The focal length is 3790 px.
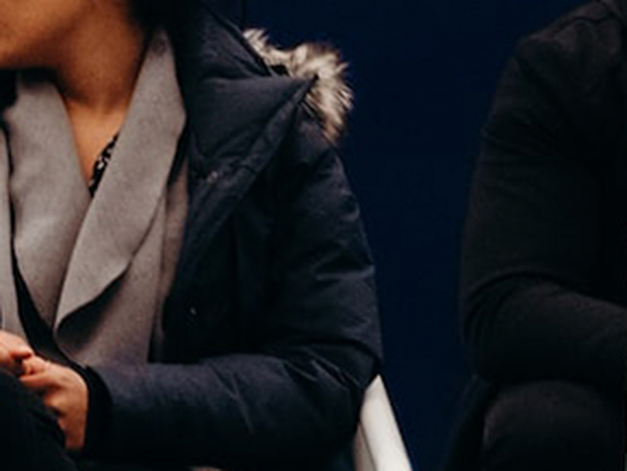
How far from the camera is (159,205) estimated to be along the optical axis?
3.67m

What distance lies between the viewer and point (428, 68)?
17.6 ft

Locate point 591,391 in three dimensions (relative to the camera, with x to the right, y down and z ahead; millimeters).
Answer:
(270, 155, 3813)

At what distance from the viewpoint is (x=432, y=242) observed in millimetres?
5373

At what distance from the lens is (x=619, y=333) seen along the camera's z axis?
3812 mm

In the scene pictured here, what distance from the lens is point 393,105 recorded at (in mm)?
5369

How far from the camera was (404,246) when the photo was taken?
17.6ft

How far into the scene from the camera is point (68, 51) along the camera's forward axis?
3.79m

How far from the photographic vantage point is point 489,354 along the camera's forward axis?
3.91 m

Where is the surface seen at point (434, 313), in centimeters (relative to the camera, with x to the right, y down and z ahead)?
(17, 11, 539)

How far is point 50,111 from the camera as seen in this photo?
149 inches
